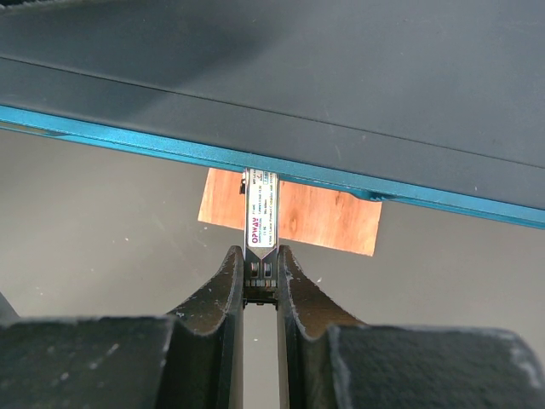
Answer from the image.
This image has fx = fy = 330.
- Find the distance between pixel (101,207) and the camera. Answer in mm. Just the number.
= 393
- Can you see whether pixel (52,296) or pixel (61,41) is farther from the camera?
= pixel (52,296)
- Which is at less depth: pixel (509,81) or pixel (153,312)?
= pixel (509,81)
